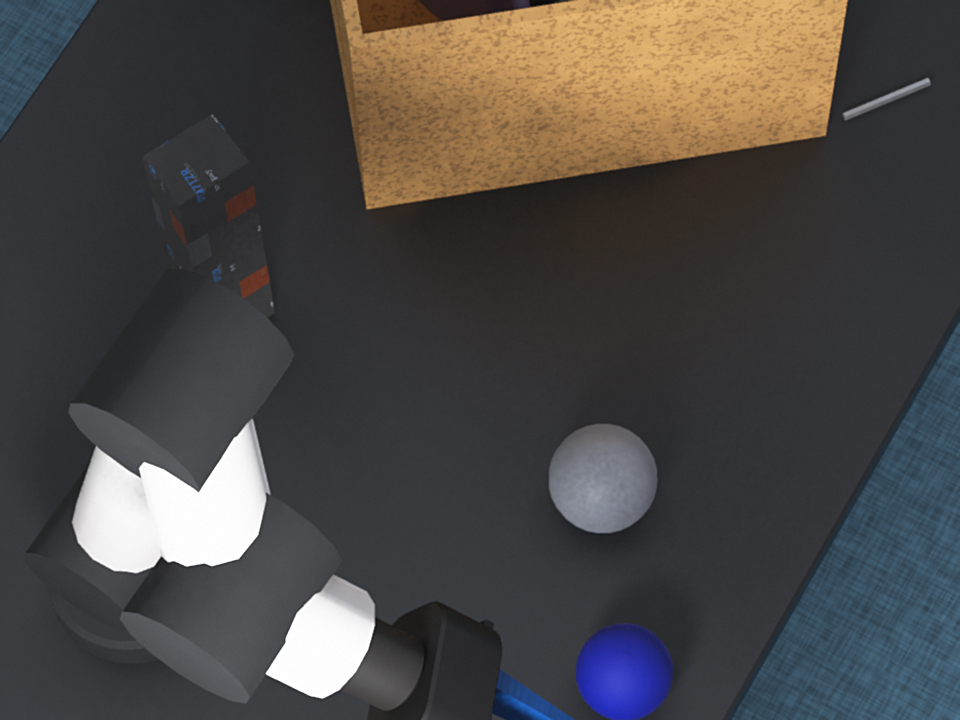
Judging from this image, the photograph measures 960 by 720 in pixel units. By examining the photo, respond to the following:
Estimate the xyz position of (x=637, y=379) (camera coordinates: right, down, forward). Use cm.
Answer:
(9.9, 1.2, 230.0)

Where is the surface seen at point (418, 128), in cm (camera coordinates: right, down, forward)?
(-3.8, -14.3, 225.6)

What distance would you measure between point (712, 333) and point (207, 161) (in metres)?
0.37

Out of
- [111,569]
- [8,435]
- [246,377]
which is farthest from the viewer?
[8,435]

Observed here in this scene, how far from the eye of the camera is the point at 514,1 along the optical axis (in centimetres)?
225.7

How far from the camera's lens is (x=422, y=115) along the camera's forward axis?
2.24 metres

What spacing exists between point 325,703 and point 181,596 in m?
0.41

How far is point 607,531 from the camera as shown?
7.315ft

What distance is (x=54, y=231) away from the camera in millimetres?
2346

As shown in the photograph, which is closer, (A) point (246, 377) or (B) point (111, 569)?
(A) point (246, 377)

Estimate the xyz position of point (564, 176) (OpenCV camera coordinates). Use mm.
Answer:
(54, -118, 2354)

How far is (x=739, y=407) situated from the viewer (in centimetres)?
229.2

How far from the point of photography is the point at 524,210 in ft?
7.70

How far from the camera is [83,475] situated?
216.2 cm

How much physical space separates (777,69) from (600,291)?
0.601ft

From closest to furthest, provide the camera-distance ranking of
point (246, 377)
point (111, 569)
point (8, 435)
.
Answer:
point (246, 377) → point (111, 569) → point (8, 435)

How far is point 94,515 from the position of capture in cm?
204.7

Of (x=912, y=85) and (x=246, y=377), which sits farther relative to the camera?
(x=912, y=85)

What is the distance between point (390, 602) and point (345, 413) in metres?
0.13

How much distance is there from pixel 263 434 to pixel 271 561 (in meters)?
0.45

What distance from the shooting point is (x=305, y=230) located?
2344 millimetres

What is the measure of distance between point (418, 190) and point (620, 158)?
0.13 meters

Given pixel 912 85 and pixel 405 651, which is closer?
pixel 405 651
